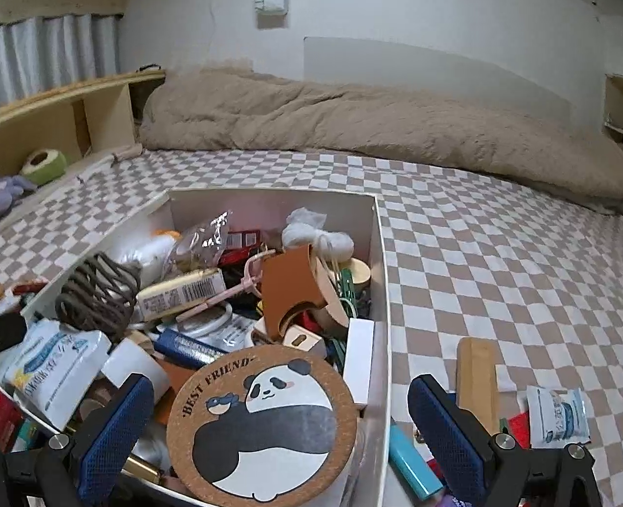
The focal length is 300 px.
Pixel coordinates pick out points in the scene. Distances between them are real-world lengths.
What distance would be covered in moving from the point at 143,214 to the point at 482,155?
87.5cm

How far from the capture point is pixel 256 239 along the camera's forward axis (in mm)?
306

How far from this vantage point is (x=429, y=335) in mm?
303

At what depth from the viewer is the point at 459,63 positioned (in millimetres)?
908

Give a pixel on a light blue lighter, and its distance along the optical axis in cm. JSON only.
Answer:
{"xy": [412, 468], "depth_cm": 16.6}

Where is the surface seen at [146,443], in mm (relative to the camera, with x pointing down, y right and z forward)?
(121, -106, 145)

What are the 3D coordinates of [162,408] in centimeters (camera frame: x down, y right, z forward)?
(9.4, -9.1, 15.3)

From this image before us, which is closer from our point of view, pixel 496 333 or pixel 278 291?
pixel 278 291

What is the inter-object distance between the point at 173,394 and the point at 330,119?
0.892 m

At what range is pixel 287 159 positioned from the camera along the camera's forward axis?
32.65 inches

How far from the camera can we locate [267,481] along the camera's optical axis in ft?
0.331

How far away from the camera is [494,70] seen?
0.881 meters

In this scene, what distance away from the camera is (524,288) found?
1.231ft

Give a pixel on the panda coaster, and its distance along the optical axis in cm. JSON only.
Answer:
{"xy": [263, 426], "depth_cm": 12.5}

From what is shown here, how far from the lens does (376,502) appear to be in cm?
8.0

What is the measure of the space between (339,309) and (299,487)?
16.0 centimetres

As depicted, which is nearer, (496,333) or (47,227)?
(496,333)

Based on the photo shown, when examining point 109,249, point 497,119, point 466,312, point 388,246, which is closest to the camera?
point 109,249

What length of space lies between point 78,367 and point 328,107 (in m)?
0.954
